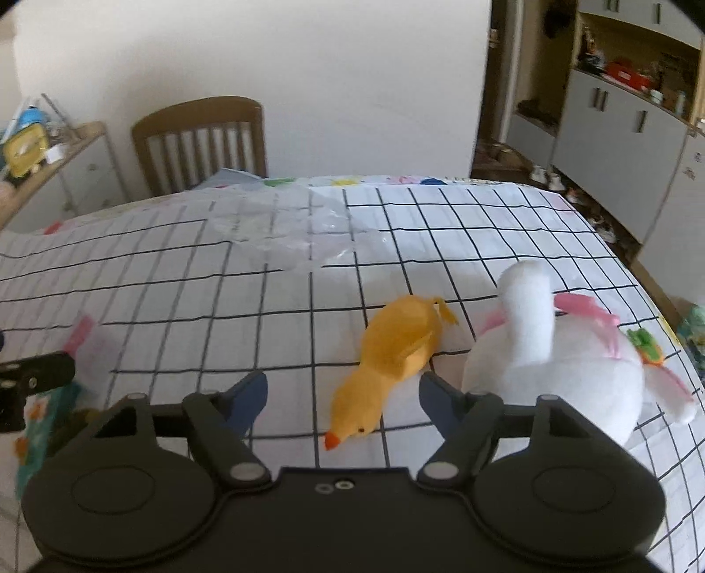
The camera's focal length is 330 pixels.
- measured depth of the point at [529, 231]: 32 cm
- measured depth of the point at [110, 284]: 26 cm
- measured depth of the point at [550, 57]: 170 cm
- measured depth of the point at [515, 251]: 29 cm
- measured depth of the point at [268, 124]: 91 cm
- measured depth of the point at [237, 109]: 73 cm
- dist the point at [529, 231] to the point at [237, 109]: 77 cm
